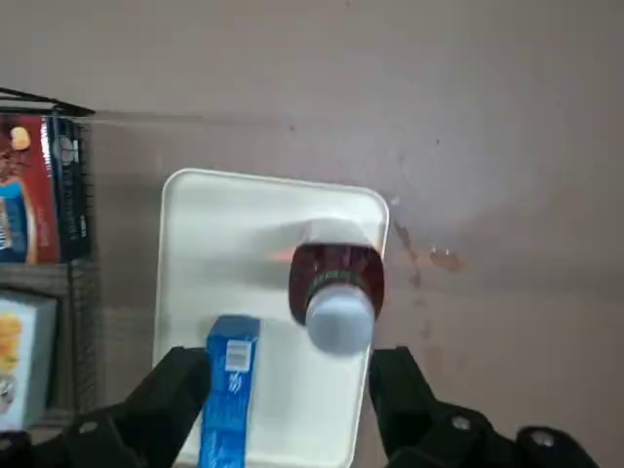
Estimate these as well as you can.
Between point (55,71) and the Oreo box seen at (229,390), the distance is 41.5 centimeters.
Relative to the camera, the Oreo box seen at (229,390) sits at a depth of 41.9 centimeters.
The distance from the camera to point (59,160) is 39.3 centimeters.
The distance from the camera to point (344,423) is 49.3 centimeters.
